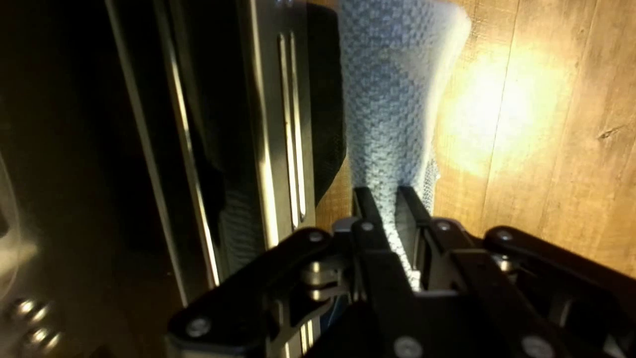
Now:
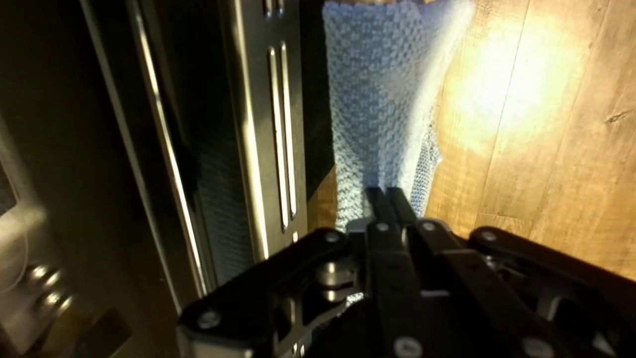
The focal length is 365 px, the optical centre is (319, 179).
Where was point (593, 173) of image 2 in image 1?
[590, 189]
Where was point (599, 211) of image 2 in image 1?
[600, 227]
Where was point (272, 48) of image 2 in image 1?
[282, 36]
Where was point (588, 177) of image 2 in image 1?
[586, 193]
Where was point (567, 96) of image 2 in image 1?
[558, 114]
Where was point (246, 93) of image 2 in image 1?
[257, 77]
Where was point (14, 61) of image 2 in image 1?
[9, 89]
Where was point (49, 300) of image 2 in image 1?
[36, 337]
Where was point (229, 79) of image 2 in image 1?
[241, 57]
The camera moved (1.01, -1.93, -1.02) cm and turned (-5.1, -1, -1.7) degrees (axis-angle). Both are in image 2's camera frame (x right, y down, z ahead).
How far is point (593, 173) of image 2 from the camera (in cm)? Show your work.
Match in image 1: (590, 189)
Lens distortion: small
Without the rotation = (590, 189) rotated by (5.1, 1, 1.7) degrees = (600, 165)
Parallax in y = 165 - 173 = -8 px, too small to triangulate
Depth ≈ 91.7 cm
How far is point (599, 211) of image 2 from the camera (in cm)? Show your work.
Match in image 1: (600, 227)
Lens distortion: small
Without the rotation = (600, 227) rotated by (5.1, 1, 1.7) degrees = (607, 203)
Parallax in x = 607 - 599 = 8 px, too small to triangulate
Depth ≈ 95.5 cm
